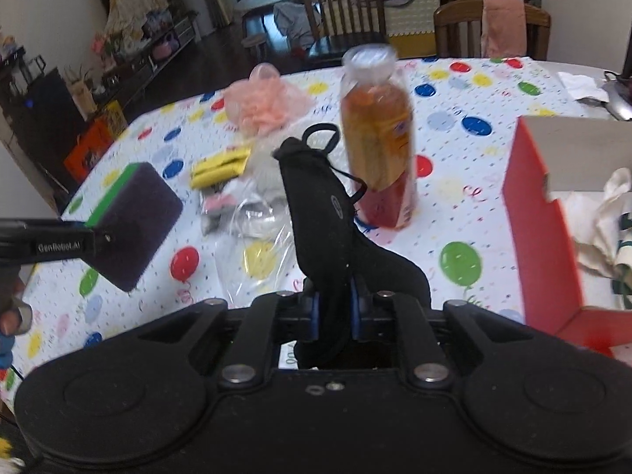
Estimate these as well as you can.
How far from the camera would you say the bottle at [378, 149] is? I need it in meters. It's about 0.278 meters away.
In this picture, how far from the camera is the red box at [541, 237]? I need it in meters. The camera is 0.232 meters from the red box at [541, 237].
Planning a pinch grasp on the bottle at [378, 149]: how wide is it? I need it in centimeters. That'd be about 6.4 centimeters.
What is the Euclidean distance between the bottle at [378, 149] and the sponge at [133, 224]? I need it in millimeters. It's about 225 millimeters.
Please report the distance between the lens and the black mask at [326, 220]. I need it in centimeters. Its depth is about 12.6 centimeters.
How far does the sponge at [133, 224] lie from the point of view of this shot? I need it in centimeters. Close to 24.4 centimeters.
